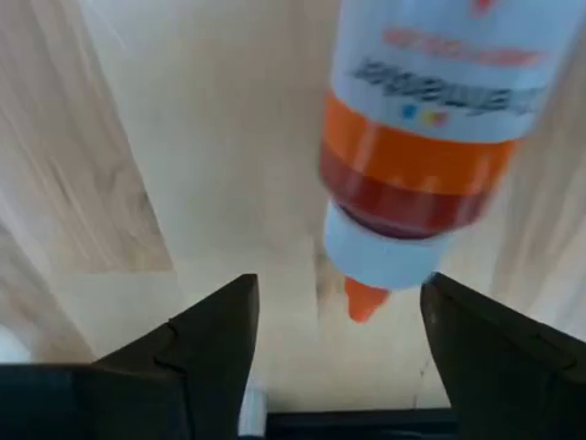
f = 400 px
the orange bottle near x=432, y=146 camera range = 62 millimetres.
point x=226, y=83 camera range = 87 millimetres.
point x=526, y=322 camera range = 73 millimetres.
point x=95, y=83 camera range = 88 millimetres.
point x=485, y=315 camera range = 75 millimetres.
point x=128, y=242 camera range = 119 millimetres.
